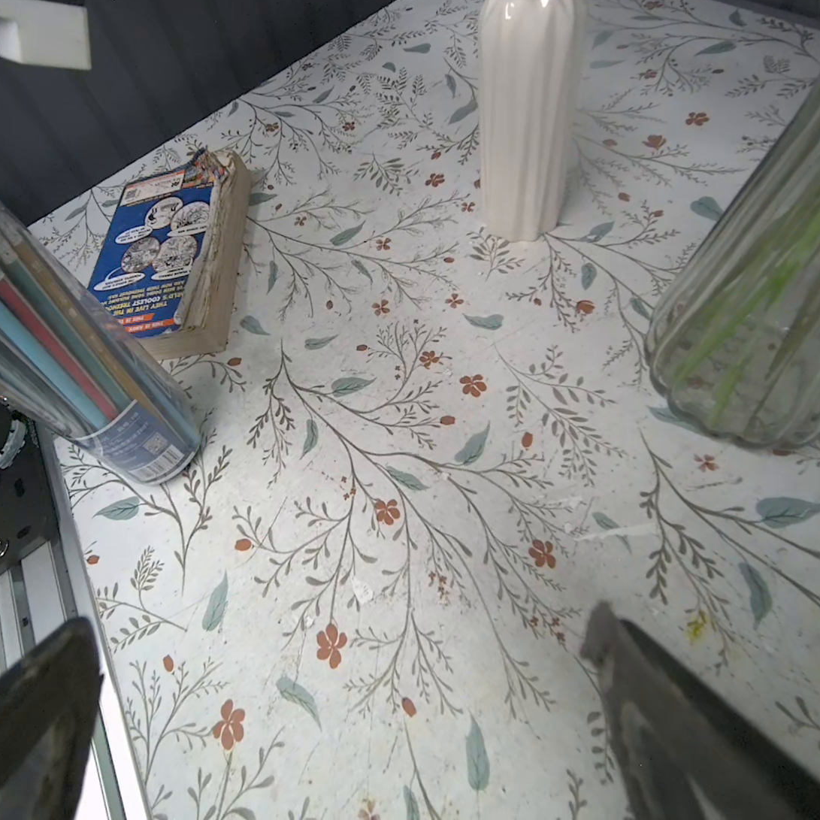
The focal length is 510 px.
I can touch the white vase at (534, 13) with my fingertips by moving nine centimetres to the right, twelve centimetres up and twenty-five centimetres forward.
